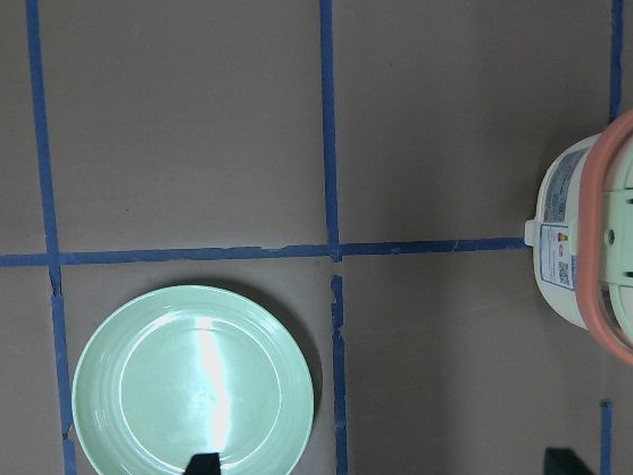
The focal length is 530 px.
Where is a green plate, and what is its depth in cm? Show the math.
Location: (193, 398)
Endpoints: (72, 396), (313, 403)
Size in pixels = sqrt((313 - 72)**2 + (403 - 396)**2) = 241 px
Actual size ~ 20.8 cm
Distance from the camera = focal length * actual size / size in pixels = 530 * 20.8 / 241 = 45.7 cm
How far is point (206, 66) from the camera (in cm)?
44.2
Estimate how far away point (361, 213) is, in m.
0.458
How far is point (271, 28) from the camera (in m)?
0.440
